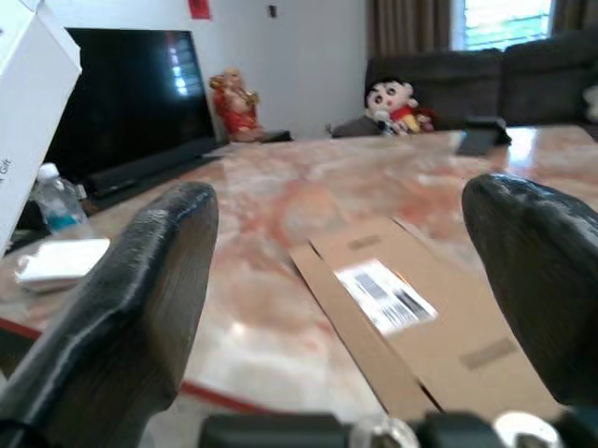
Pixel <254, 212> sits 23.7 inches from the camera.
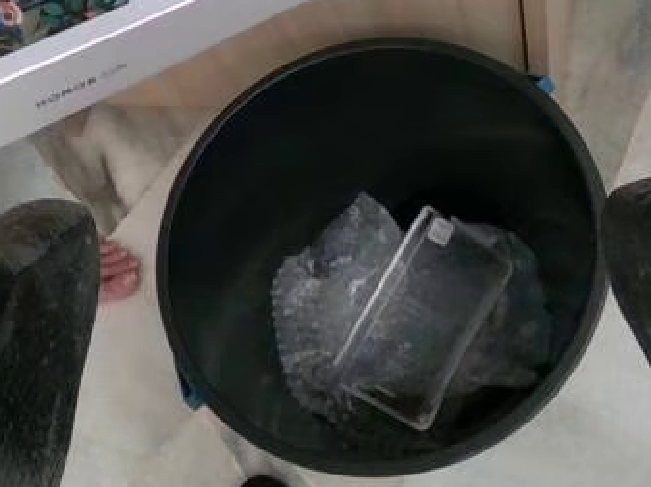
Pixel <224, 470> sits 30.4 inches from the camera.
